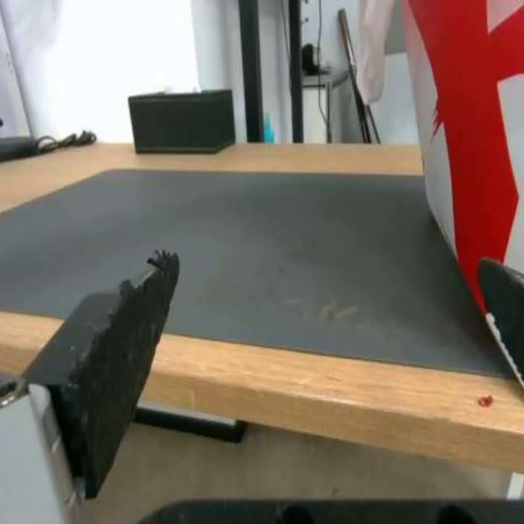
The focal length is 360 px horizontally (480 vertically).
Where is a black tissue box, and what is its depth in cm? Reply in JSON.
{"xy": [181, 120], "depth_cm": 79.0}
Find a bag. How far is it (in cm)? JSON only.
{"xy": [506, 125], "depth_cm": 19.9}
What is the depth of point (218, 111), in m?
0.802
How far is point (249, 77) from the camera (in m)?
0.991
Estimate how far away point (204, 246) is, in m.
0.407
